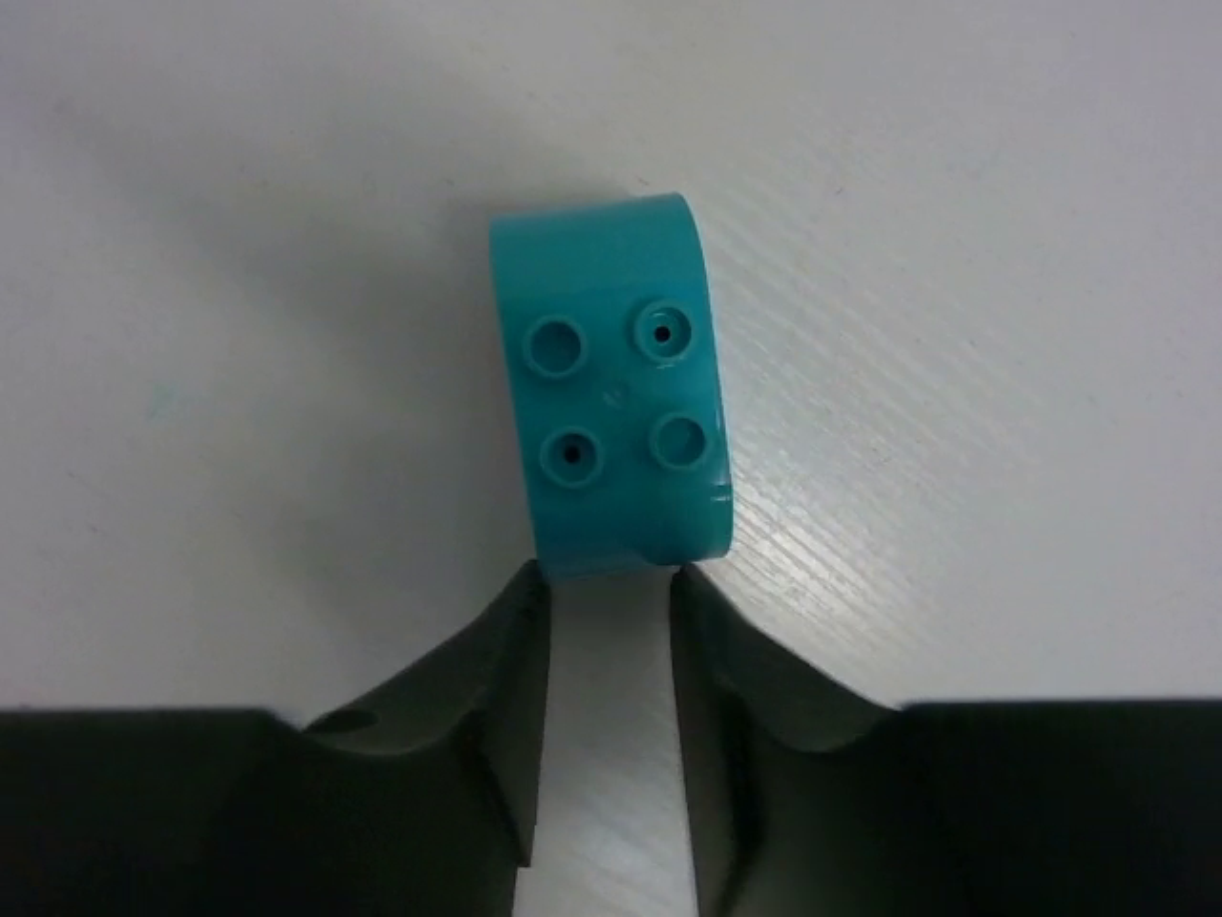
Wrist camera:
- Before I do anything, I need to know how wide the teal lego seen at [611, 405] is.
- Around 32 millimetres, I'd say.
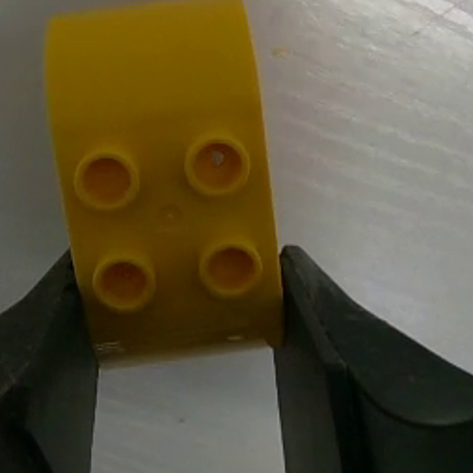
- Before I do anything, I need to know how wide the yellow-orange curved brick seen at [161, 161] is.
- Around 32 millimetres, I'd say.
